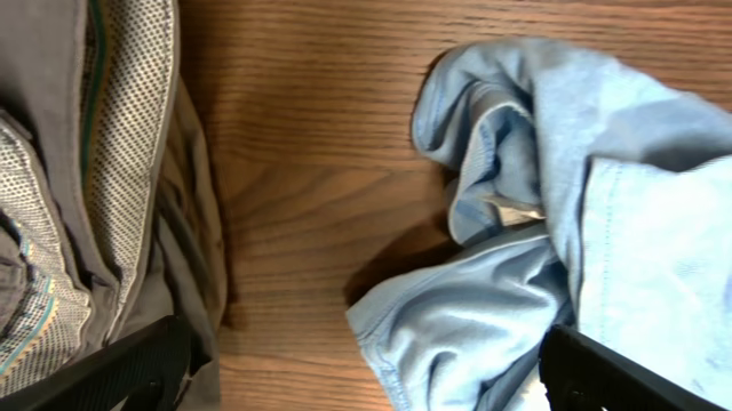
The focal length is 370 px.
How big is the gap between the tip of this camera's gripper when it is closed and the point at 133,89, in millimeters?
101

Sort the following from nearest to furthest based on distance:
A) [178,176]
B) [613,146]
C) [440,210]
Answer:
[613,146] → [178,176] → [440,210]

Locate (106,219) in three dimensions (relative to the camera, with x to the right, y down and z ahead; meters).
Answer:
(-0.092, 0.005, 0.130)

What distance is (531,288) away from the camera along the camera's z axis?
17.6cm

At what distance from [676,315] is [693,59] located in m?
0.118

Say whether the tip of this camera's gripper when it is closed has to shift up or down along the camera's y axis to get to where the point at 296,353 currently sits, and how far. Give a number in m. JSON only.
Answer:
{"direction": "down", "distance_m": 0.057}

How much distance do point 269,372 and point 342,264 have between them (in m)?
0.091

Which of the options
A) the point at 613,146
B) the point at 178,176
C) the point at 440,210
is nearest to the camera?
the point at 613,146

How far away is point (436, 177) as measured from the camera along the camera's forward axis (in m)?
0.192

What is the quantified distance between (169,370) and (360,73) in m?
0.145

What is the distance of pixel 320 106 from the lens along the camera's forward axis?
18.4 centimetres

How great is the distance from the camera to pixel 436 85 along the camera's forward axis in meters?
0.175

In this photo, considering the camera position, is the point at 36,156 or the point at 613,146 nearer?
the point at 36,156

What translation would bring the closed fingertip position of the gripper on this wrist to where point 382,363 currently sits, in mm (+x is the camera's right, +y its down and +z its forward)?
(10, 57, 117)

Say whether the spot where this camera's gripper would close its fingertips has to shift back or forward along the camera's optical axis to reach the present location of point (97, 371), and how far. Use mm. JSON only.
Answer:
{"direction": "back", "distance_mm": 31}

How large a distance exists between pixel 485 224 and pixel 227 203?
13.6 cm

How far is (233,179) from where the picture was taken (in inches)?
7.79

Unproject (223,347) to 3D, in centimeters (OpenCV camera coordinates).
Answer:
(-9.0, 8.8, 23.1)

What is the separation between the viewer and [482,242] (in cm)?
18.6

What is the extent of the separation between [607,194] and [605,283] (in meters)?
0.041

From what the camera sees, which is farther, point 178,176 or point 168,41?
point 178,176

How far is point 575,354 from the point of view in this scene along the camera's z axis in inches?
3.18

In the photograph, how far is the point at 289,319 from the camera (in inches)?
8.75

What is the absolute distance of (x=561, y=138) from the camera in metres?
0.150

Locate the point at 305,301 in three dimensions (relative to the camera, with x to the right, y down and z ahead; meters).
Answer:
(-0.036, 0.056, 0.218)

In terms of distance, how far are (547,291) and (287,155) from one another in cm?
14.5

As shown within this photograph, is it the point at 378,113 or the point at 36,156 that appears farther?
the point at 378,113
